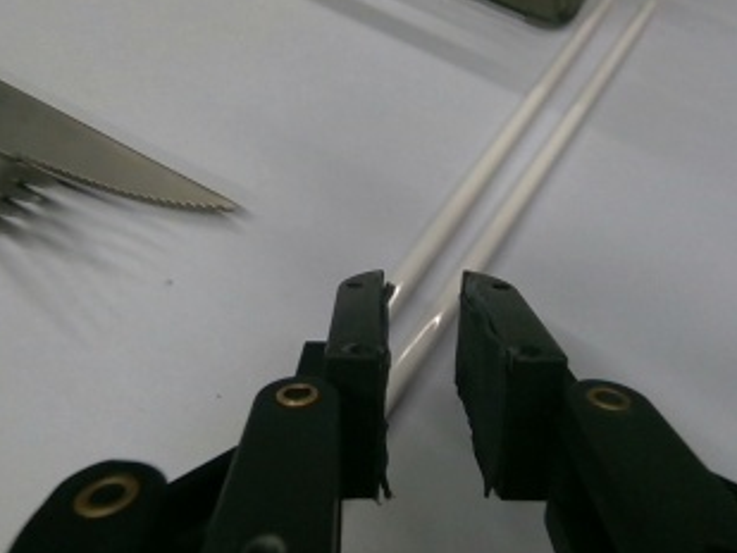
> Distance from camera to the surface at x=506, y=41: does it exceed 9 centimetres? Return a boolean.
True
> Which is the more distant of the surface at x=65, y=373 and the knife at pixel x=44, y=132?
The knife at pixel x=44, y=132 is the more distant one.
> For the chopsticks at pixel x=492, y=158 and the surface at x=492, y=377, whose distance to the camera is larger?
The chopsticks at pixel x=492, y=158 is deeper.
> What's the camera's distance to the surface at x=48, y=451? In cm, please.
12.2 centimetres from the camera.
> I want to know how far the surface at x=177, y=322 is from the camera. In cm, please.
Roughly 13.4 centimetres.
> Given 40 centimetres, is the surface at x=39, y=177 nearer the camera than that? Return a boolean.
True
